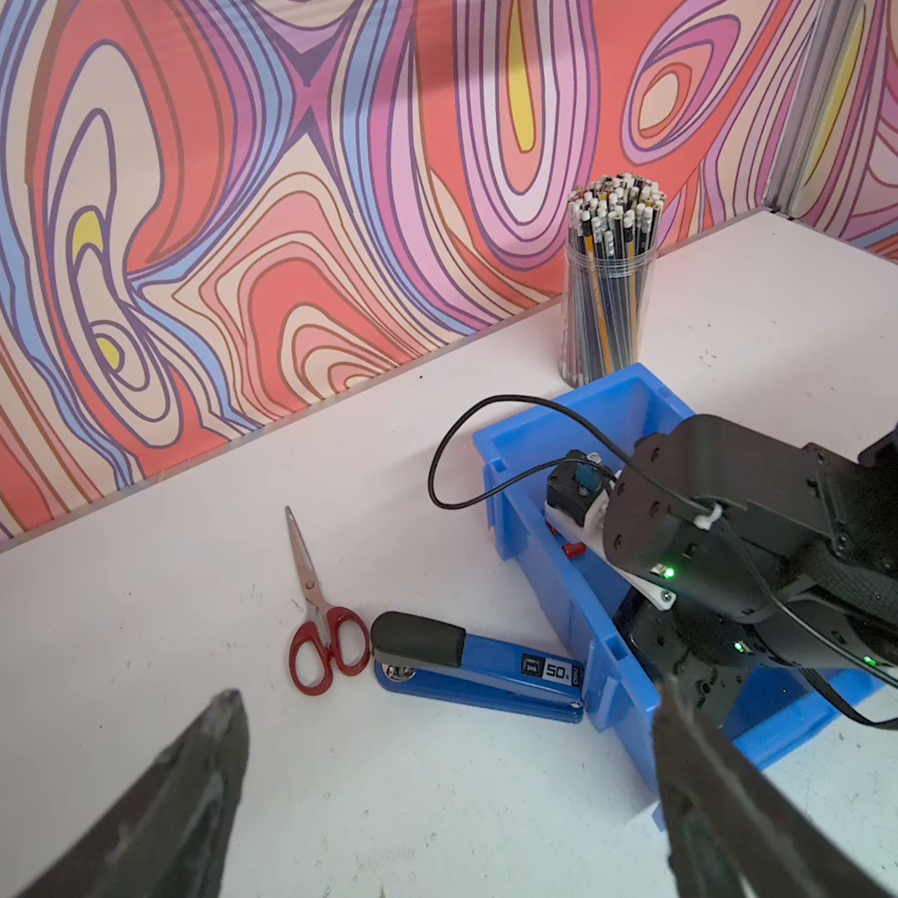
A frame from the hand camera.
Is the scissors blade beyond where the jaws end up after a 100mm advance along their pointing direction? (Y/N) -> Y
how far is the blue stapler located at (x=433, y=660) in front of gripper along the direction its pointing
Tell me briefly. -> Something like 176mm.
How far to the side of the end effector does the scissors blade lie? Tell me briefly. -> Close to 141mm left.
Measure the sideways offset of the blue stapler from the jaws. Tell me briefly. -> About 7mm left.
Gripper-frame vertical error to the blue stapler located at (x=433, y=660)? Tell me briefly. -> Move the gripper 194mm down.
